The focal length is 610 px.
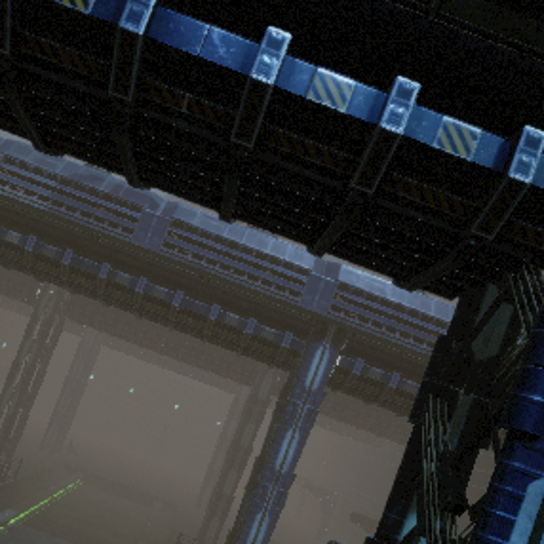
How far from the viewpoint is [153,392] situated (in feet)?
252

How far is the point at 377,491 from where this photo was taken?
4803 cm

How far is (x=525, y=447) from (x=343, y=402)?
3115 centimetres

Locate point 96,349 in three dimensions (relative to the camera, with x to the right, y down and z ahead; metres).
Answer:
(-15.43, 6.96, 51.60)

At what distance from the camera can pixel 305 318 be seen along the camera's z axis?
72.7 feet

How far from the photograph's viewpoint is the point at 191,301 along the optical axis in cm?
2093

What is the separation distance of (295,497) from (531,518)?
2934 inches

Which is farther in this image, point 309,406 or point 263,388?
point 263,388

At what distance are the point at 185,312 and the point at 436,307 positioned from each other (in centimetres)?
868

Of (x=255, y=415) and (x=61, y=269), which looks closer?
(x=61, y=269)

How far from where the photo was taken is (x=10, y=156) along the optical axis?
20800 millimetres

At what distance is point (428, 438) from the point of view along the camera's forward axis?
7.91m

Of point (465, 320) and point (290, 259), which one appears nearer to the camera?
point (465, 320)

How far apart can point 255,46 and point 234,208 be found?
2185mm

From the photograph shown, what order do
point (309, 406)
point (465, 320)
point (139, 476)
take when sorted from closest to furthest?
point (465, 320) < point (309, 406) < point (139, 476)

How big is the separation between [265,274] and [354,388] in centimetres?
520

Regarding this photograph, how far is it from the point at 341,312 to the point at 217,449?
3136 cm

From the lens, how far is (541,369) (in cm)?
609

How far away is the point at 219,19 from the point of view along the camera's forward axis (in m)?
6.77

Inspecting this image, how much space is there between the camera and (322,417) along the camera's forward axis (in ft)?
165

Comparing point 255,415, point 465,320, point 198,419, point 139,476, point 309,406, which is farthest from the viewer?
point 198,419

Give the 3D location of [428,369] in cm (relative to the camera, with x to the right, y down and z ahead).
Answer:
(219, 146, 874)

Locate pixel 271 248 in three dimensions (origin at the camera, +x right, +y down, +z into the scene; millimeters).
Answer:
(-115, -597, 21420)
